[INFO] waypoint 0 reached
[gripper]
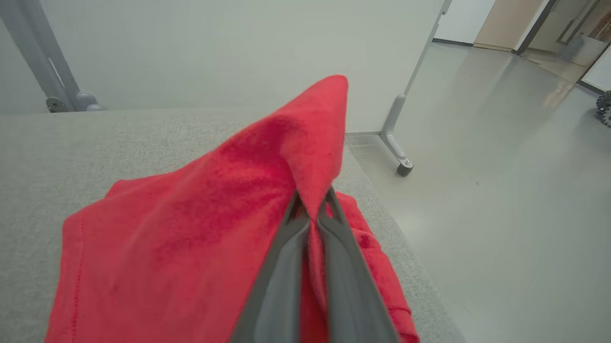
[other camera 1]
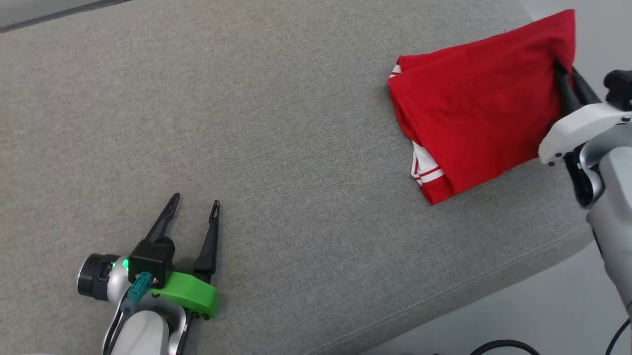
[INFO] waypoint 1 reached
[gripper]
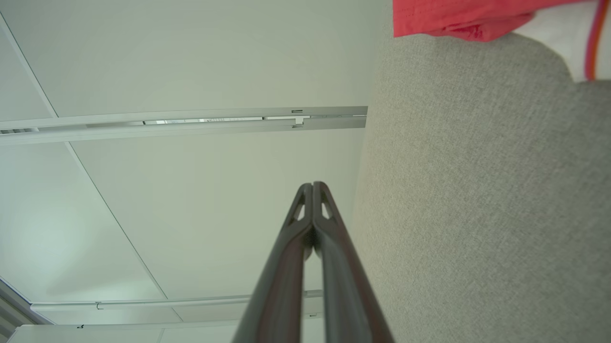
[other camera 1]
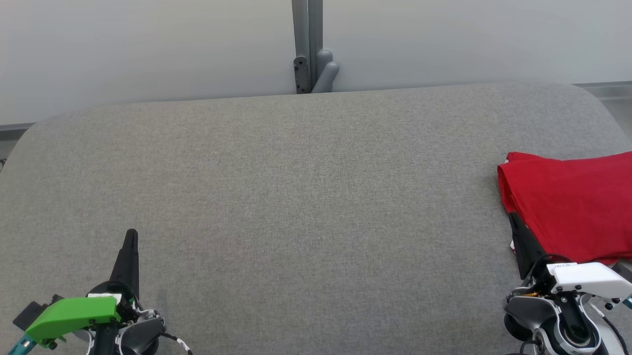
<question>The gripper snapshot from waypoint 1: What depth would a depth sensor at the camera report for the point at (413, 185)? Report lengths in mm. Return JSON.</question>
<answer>{"estimate_mm": 248}</answer>
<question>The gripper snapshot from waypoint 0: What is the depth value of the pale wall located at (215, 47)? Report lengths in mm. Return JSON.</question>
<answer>{"estimate_mm": 585}</answer>
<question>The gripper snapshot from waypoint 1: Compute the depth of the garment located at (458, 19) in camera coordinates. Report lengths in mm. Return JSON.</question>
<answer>{"estimate_mm": 128}</answer>
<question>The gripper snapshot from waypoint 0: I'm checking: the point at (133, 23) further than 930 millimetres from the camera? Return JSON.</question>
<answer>{"estimate": false}</answer>
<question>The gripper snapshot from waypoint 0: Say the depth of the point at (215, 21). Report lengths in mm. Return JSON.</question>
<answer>{"estimate_mm": 547}</answer>
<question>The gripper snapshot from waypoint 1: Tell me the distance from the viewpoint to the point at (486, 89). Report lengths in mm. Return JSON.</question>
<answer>{"estimate_mm": 153}</answer>
